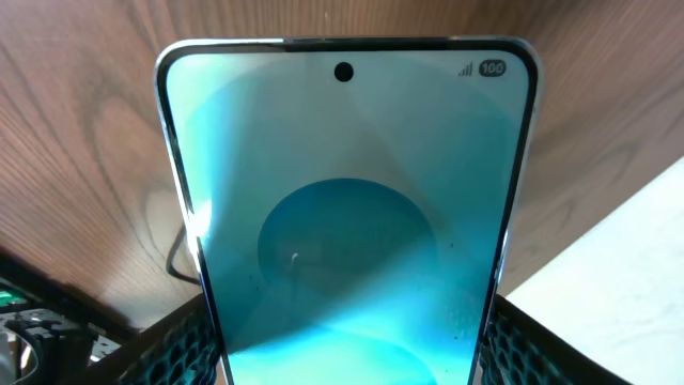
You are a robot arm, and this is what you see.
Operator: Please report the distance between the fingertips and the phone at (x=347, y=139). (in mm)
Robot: 51
